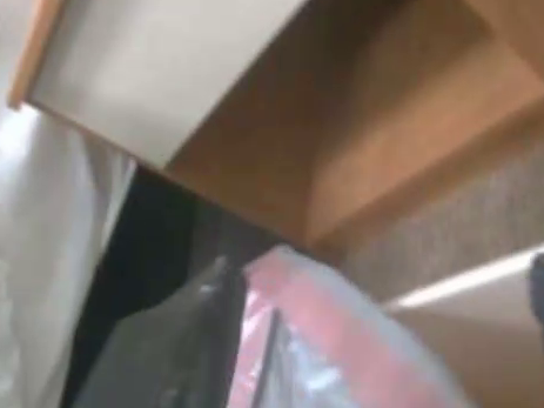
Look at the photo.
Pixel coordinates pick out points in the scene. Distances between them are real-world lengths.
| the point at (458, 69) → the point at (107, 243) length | 44.6 centimeters |
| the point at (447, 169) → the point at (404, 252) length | 11.0 centimeters |
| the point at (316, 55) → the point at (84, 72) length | 40.7 centimeters |
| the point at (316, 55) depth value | 88.7 centimeters |
